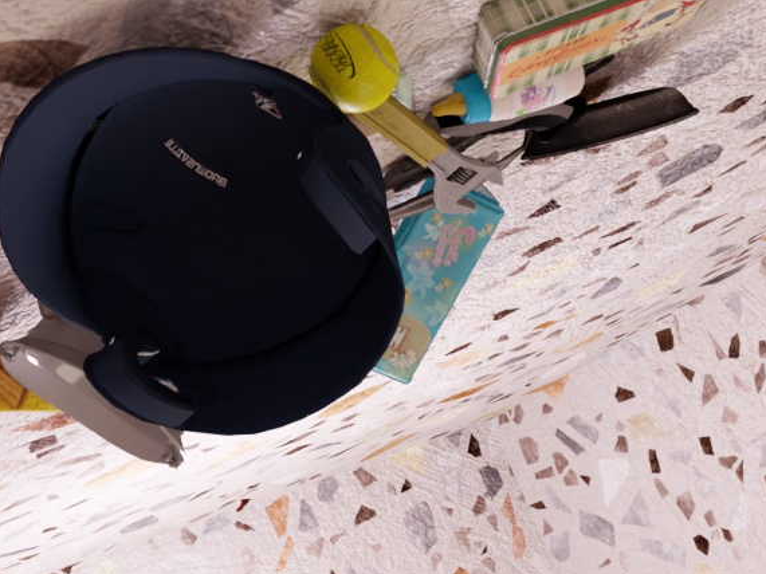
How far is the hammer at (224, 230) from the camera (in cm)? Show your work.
Opposite edges: (3, 245), (393, 245)
True size parallel to the image plane ≈ 31.9 cm
Size in the image = 393 - 3 = 390 px
Focal length ≈ 1230 px
Depth = focal length * true size / size in the image = 1230 * 31.9 / 390 = 100.6 cm
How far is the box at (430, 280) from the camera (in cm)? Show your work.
Opposite edges: (482, 187), (378, 374)
True size parallel to the image plane ≈ 23.9 cm
Size in the image = sqrt((482 - 378)^2 + (374 - 187)^2) = 214 px
Depth = focal length * true size / size in the image = 1230 * 23.9 / 214 = 137.4 cm
